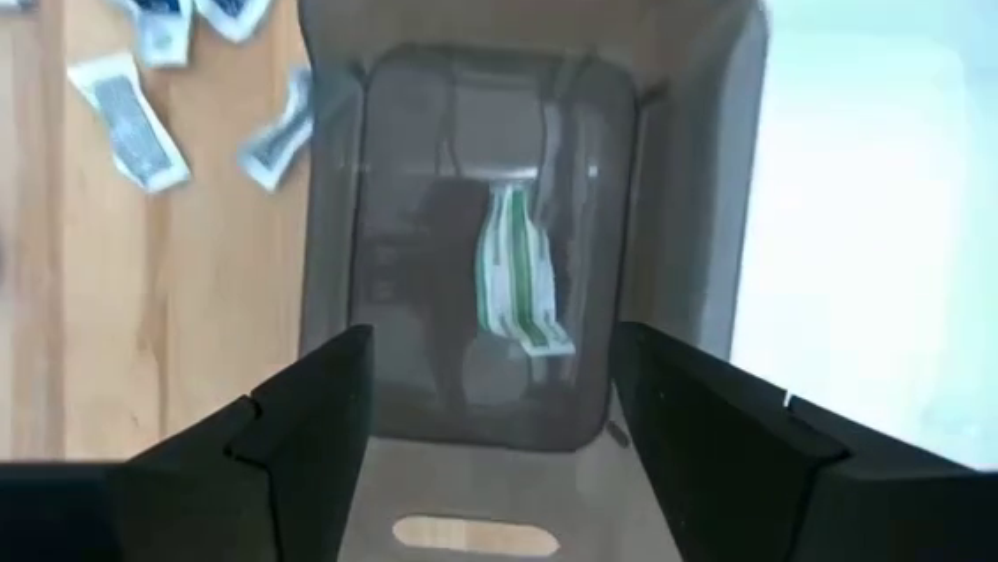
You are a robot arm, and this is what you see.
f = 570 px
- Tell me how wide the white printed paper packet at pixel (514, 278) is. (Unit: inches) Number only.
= 1.3
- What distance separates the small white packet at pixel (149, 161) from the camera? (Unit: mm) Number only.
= 250
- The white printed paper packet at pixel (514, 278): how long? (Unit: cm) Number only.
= 7.3
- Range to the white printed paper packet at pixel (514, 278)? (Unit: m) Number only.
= 0.249
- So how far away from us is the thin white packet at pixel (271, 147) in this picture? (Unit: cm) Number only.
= 24.9
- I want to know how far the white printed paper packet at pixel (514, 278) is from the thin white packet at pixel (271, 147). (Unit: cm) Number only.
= 12.1
